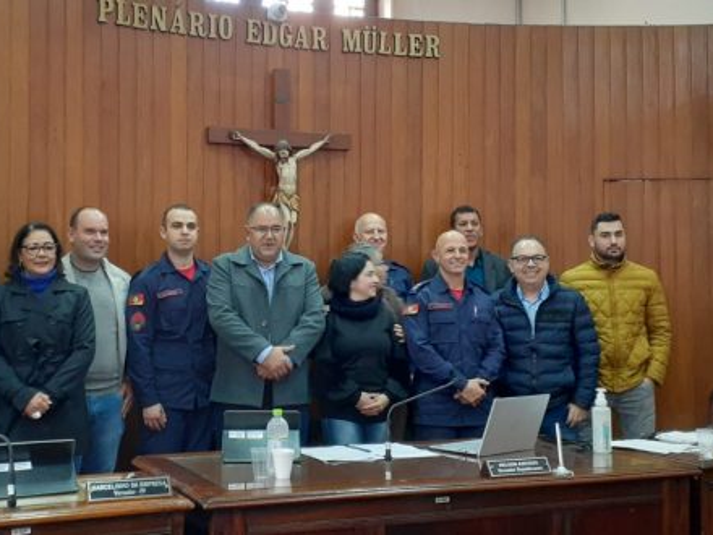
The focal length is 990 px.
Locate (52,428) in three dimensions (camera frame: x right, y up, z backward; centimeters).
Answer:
(-106, -56, -338)

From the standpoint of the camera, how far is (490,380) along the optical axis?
409cm

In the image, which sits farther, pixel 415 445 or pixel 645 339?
pixel 645 339

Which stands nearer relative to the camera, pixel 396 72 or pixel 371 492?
pixel 371 492

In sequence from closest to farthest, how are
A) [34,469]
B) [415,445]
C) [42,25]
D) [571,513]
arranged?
[34,469]
[571,513]
[415,445]
[42,25]

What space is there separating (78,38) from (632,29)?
10.6 ft

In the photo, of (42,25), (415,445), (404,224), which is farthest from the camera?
(404,224)

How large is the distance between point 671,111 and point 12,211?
12.4 feet

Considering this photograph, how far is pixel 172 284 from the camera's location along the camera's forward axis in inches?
157

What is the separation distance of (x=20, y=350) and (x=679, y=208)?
4.03 meters

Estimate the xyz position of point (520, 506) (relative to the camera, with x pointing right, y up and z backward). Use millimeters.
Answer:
(461, -674, -2858)

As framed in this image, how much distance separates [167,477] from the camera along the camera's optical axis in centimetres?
258

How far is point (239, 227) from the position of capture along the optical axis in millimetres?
5168

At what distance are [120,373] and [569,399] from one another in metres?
1.84

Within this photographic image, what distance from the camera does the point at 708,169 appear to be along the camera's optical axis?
19.7 feet

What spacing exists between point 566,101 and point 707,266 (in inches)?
49.5

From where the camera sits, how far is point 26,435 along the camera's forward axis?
334 centimetres

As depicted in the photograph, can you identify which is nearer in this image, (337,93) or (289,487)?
(289,487)

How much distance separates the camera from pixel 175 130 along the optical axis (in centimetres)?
500

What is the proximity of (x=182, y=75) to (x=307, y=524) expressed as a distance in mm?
3058

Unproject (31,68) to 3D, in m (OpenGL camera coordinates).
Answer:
(-1.54, 0.94, -4.60)

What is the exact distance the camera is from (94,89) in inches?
188

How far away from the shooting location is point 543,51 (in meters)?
5.89
